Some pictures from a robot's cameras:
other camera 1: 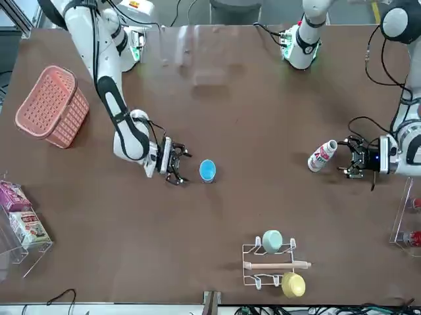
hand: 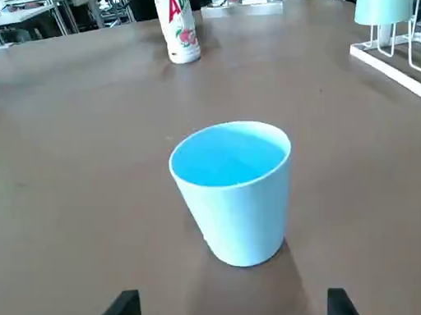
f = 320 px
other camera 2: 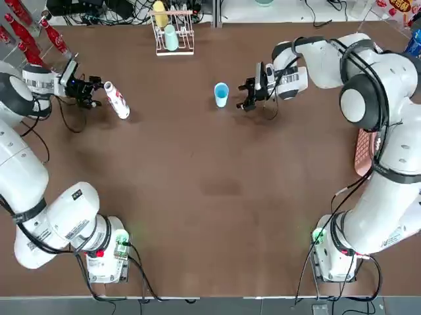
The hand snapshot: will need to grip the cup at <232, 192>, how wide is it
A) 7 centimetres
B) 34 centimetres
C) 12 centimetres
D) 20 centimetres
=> A) 7 centimetres
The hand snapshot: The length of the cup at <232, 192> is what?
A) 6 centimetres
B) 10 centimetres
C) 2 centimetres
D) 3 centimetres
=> B) 10 centimetres
